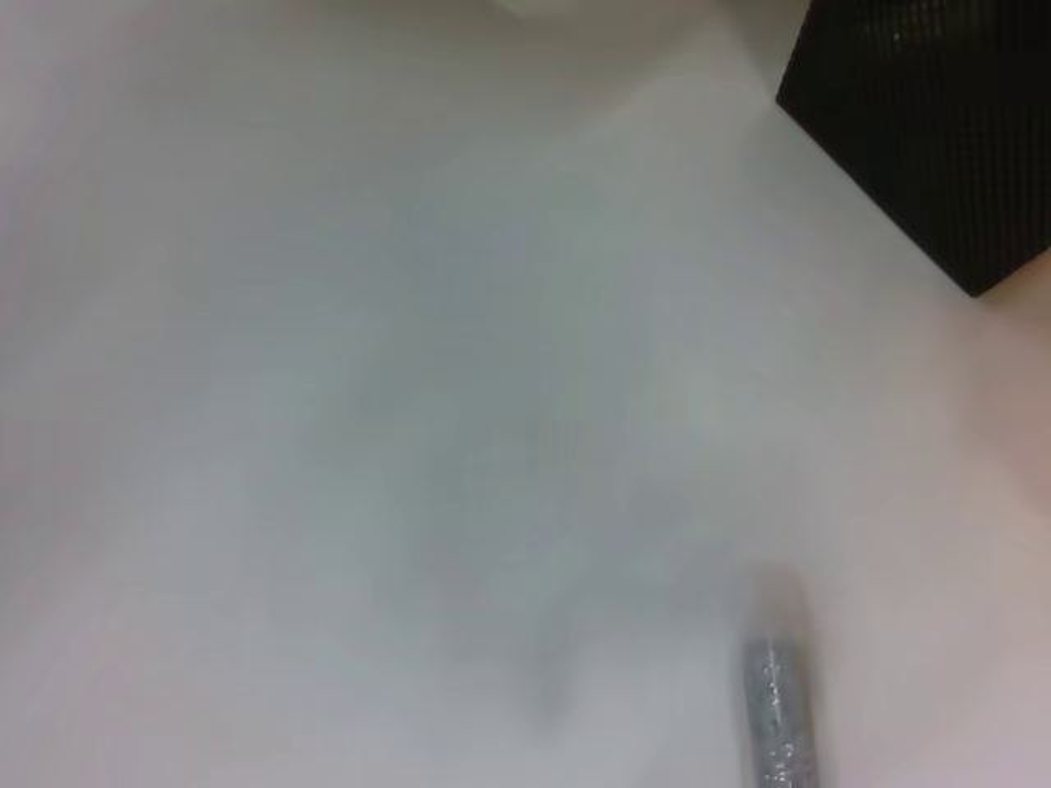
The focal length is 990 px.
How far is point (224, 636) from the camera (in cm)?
24.1
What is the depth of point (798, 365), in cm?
24.2
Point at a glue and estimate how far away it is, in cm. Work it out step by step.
Position in the image: (772, 706)
Endpoints: (746, 717), (810, 710)
Apparent size = √((810 − 746)² + (717 − 710)²) = 64 px
True size ≈ 1.4 cm
Depth = focal length × true size / apparent size = 990 × 1.4 / 64 = 21.7 cm
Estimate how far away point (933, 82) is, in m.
0.197
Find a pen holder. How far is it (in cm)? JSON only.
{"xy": [936, 114], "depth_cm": 20.3}
